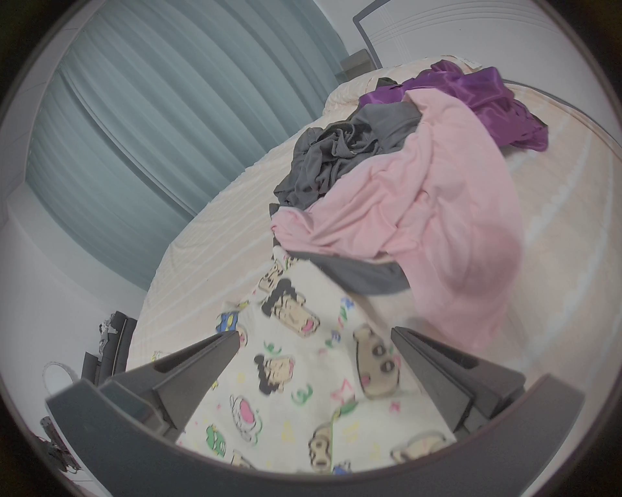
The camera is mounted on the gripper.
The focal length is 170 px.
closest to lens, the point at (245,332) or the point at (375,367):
the point at (375,367)
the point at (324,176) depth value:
200 millimetres
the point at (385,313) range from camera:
132 millimetres
